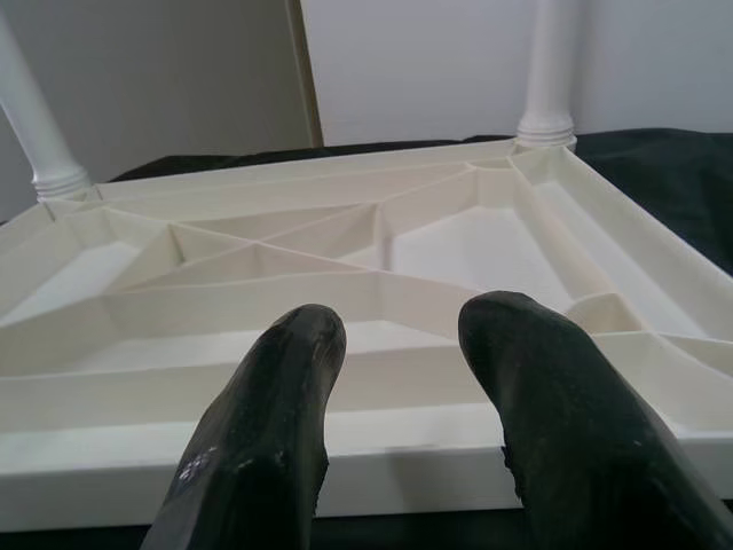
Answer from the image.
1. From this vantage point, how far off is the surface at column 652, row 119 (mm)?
483 mm
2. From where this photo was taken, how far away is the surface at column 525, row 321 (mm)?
81 mm
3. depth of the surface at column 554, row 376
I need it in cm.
6.7 cm
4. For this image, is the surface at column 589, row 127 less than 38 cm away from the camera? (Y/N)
N
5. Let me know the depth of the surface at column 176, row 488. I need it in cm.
6.1 cm
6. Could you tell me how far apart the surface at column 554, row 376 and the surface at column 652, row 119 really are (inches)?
20.7 in
